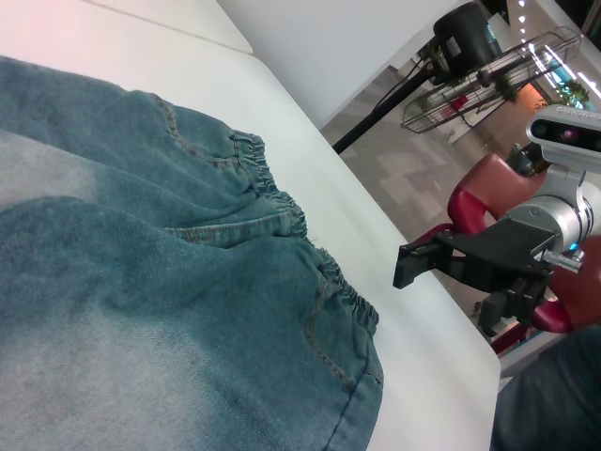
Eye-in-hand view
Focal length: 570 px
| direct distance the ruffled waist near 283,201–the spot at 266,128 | 7 inches |
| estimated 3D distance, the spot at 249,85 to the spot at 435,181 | 118 inches |
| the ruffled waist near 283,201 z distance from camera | 21 inches |
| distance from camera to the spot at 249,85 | 30 inches |
